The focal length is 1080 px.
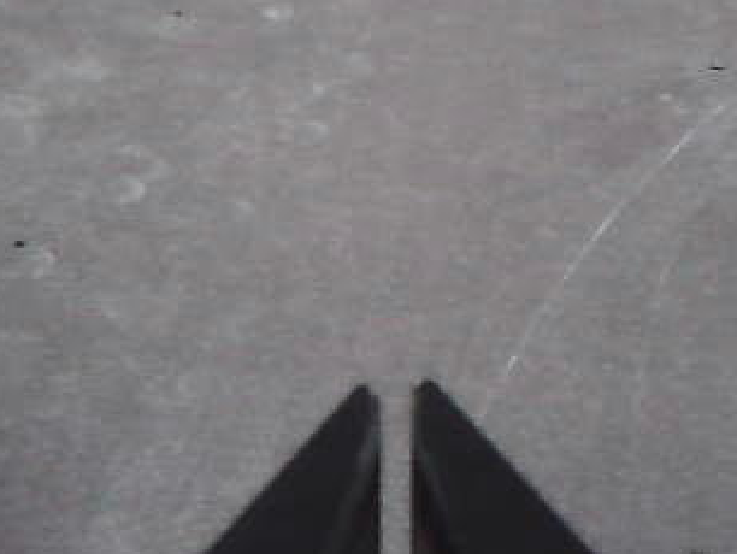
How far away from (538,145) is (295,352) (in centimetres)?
14.0

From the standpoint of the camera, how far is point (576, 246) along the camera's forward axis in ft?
1.14

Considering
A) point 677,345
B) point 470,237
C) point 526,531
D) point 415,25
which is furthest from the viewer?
point 415,25

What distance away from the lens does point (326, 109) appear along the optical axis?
0.40 m

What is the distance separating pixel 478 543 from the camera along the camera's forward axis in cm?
8.9

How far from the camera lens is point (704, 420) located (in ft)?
0.96

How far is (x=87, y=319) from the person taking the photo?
30.2 cm

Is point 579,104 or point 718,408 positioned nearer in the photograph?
point 718,408

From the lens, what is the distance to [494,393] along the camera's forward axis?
0.29m

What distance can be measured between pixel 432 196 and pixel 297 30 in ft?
0.40

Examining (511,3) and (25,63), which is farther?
(511,3)

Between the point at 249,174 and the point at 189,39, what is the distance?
0.10 m

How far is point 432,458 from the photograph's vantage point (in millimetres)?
104

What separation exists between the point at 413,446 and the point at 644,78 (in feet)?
1.16

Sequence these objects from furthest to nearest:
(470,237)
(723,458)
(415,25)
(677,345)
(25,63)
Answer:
(415,25) → (25,63) → (470,237) → (677,345) → (723,458)

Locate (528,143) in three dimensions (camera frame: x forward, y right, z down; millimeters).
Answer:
(392, 59, -49)

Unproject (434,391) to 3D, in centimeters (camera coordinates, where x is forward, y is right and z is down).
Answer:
(12.0, 0.7, 1.2)

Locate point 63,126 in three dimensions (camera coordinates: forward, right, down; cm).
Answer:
(37.3, -10.5, -5.2)

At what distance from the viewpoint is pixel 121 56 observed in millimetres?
414

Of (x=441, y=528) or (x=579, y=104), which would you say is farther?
(x=579, y=104)

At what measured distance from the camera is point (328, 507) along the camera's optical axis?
0.313 ft

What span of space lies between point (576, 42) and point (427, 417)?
1.224 ft

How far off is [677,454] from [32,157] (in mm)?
220
